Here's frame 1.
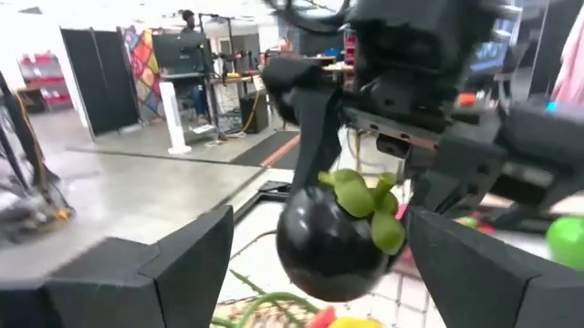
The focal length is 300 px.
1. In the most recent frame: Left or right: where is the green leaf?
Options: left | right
right
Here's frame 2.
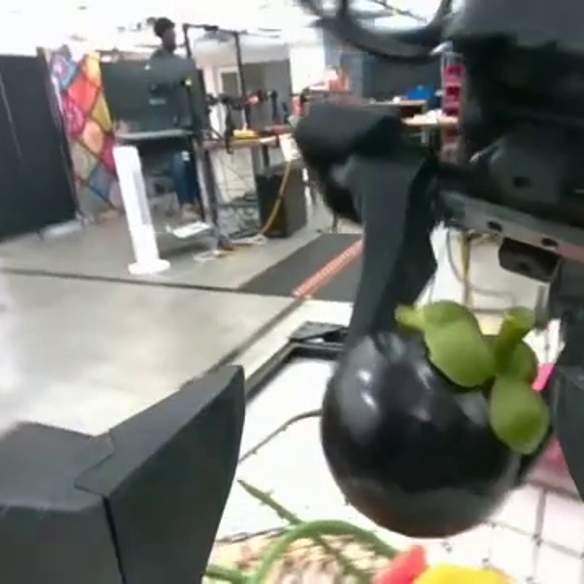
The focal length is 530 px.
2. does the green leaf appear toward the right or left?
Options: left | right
right
